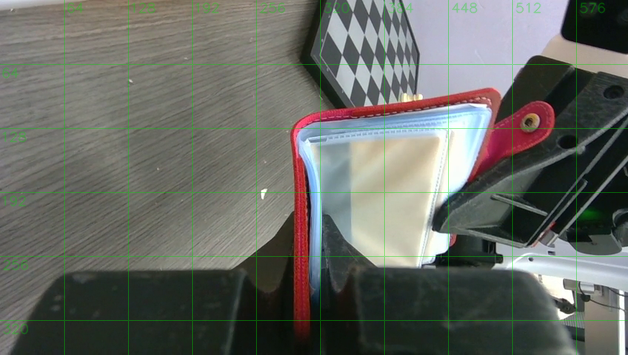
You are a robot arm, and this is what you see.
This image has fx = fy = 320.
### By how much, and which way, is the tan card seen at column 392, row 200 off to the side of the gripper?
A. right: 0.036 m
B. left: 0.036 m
A. right: 0.036 m

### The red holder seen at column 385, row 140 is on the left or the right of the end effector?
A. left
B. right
B. right

